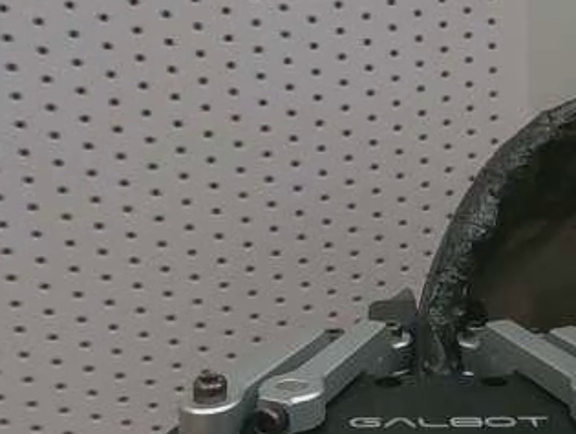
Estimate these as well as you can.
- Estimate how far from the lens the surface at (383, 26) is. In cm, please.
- It's 44.2 centimeters away.
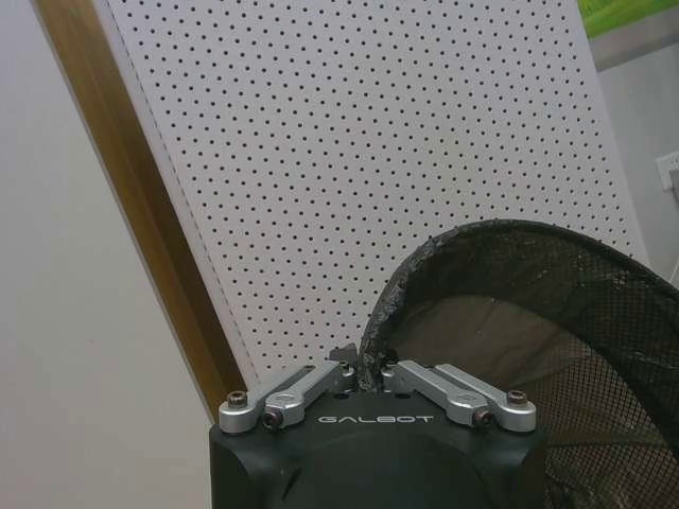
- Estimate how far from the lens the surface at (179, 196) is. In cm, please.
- It's 47.9 centimeters away.
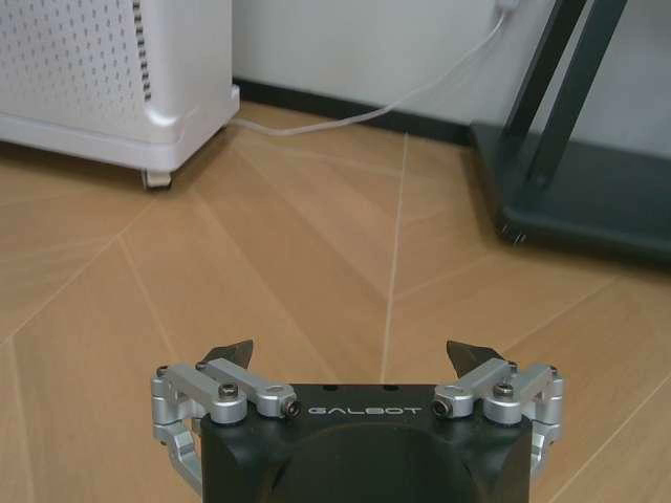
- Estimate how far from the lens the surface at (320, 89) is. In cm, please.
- It's 103.4 centimeters away.
